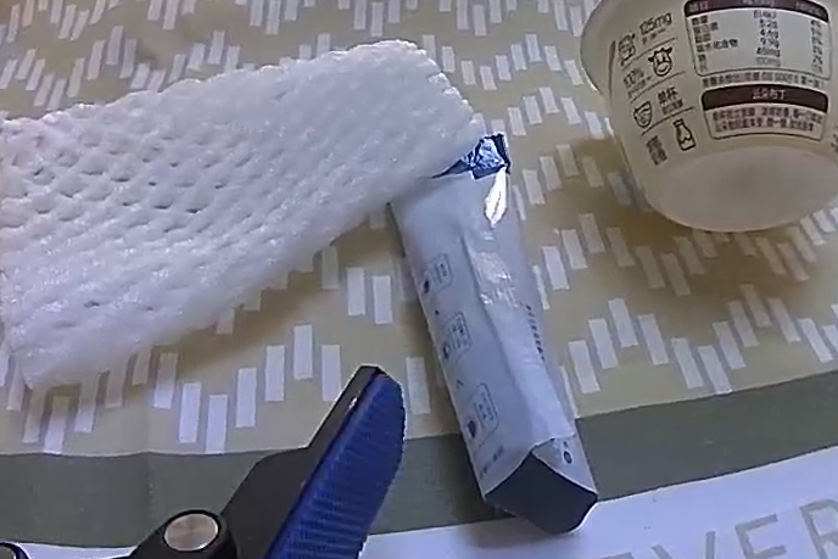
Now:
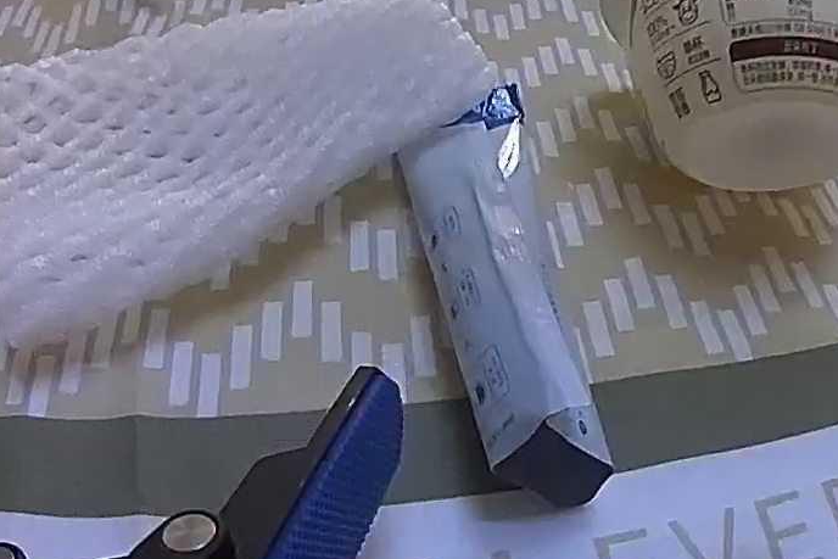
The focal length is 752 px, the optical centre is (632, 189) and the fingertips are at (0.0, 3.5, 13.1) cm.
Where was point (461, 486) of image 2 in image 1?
[456, 515]
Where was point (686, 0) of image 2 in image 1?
[660, 52]
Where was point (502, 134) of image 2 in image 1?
[489, 183]
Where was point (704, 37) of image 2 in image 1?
[678, 87]
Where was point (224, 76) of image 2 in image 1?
[224, 130]
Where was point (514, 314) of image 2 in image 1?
[502, 353]
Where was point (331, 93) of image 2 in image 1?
[327, 147]
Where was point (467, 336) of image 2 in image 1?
[458, 375]
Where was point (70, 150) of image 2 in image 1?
[79, 201]
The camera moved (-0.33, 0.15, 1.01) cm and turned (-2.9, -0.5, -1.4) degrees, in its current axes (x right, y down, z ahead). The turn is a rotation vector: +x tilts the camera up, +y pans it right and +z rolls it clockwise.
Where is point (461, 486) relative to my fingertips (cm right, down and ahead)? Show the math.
Match in image 1: (456, 515)
Lens distortion: too large to triangulate
Depth ≈ 13.6 cm
Right of the camera ≈ -3.3 cm
Down from the camera ≈ 5.8 cm
From the fingertips = (right, down, depth) − fingertips = (-3.3, 5.8, 13.6) − (0.0, 3.5, 13.1) = (-3.3, 2.3, 0.5) cm
Between the fingers? no
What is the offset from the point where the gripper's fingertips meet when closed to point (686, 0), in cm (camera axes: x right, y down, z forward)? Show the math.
Match in image 1: (660, 52)
Lens distortion: small
With the camera's turn undone = (660, 52) rotated by (2.9, 0.5, 1.4) degrees = (671, 13)
Parallax in x = 671 − 686 = -15 px
Pixels from centre = 671 − 632 = 39 px
Depth = (focal length × move right − pixels from centre × move ahead) / parallax = (752 × (-0.33) − 39 × 1.01) / (-15) = (-248.16 − 39.39) / (-15) = -287.55 / (-15) = 19.2 cm
Right of the camera = (x − centre x) × depth / focal length = (686 − 632) × 19.2 / 752 = 1.4 cm
Down from the camera = (y − centre y) × depth / focal length = (0 − 189) × 19.2 / 752 = -4.8 cm
From the fingertips = (right, down, depth) − fingertips = (1.4, -4.8, 19.2) − (0.0, 3.5, 13.1) = (1.4, -8.3, 6.1) cm
Between the fingers? no
